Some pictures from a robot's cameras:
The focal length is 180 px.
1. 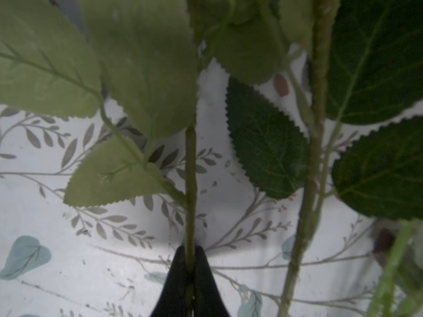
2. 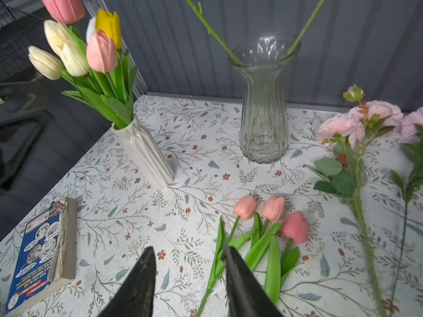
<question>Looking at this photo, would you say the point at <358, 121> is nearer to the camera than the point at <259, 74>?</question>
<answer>no</answer>
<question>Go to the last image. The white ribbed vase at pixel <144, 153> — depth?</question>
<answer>0.336 m</answer>
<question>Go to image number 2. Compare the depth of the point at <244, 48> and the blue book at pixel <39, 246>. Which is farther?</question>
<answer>the blue book at pixel <39, 246></answer>
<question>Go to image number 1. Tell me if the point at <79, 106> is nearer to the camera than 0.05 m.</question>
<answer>no</answer>
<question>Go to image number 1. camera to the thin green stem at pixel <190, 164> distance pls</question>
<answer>0.083 m</answer>
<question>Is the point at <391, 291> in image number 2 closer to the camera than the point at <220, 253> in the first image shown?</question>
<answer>no</answer>
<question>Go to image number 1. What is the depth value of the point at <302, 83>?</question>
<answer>0.083 m</answer>
